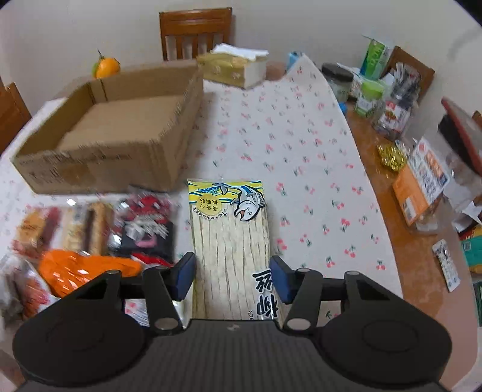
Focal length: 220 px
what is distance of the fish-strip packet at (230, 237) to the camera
15.1 cm
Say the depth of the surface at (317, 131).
34.3 cm
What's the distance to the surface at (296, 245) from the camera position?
22.2 cm
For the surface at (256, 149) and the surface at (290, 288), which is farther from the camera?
The surface at (256, 149)
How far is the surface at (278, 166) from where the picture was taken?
28.8 cm
